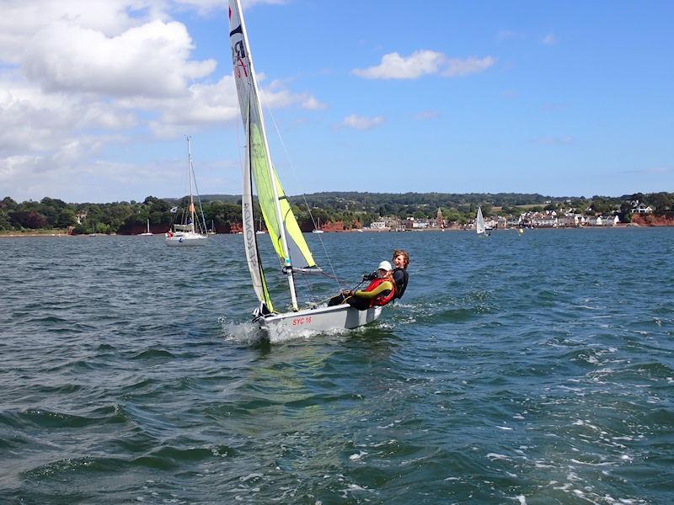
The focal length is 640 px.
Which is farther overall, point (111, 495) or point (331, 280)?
point (331, 280)

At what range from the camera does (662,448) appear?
7.37m

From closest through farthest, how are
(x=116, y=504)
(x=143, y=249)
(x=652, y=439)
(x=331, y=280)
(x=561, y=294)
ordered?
1. (x=116, y=504)
2. (x=652, y=439)
3. (x=561, y=294)
4. (x=331, y=280)
5. (x=143, y=249)

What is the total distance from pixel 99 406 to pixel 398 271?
754 centimetres

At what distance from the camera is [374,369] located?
37.2 ft

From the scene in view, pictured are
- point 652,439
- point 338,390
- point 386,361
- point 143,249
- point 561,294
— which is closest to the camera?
point 652,439

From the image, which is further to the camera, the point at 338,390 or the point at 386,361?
the point at 386,361

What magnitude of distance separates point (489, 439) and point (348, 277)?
71.5 feet

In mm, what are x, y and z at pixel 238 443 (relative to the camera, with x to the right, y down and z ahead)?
(-1163, 2261, 7637)

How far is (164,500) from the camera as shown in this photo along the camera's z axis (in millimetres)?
6051

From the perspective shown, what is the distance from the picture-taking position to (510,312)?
18062 millimetres

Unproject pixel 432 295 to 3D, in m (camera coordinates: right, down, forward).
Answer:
(3.29, 1.49, 22.20)

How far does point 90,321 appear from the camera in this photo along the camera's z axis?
17.3 metres

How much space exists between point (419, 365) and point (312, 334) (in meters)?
3.33

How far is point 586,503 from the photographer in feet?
19.7

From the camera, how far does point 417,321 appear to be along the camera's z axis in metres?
17.0

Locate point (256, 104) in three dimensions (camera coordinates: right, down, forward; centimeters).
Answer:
(-177, -325, 1416)

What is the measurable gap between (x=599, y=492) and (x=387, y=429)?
8.62 feet

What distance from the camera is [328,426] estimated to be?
8227mm

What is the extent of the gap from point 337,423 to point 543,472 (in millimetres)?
2704

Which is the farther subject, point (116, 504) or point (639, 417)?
point (639, 417)

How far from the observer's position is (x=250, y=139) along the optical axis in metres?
14.6

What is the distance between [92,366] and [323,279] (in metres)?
17.5
